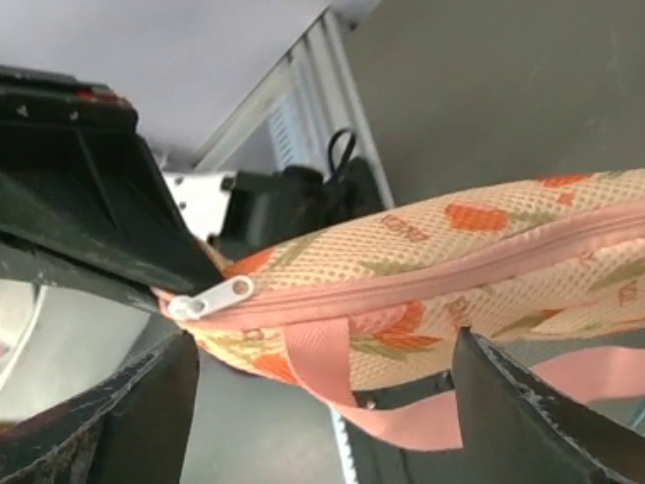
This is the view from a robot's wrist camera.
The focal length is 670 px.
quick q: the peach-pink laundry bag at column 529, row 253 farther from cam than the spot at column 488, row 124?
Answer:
no
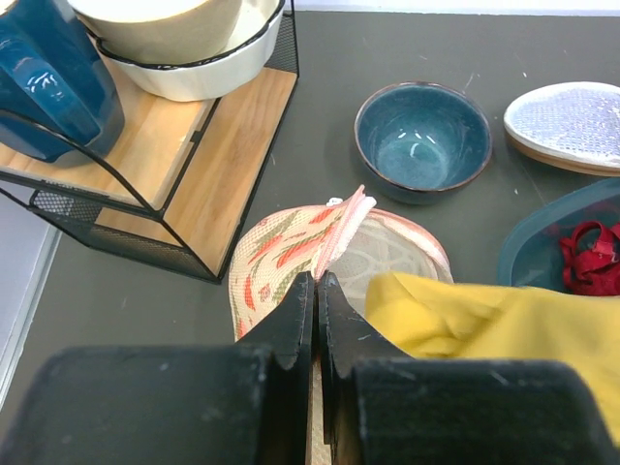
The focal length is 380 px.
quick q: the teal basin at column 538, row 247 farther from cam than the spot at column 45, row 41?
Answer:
yes
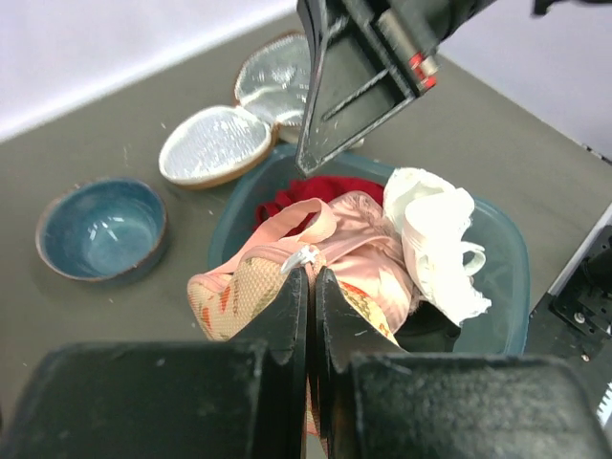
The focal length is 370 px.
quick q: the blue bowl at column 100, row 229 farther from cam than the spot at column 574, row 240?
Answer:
no
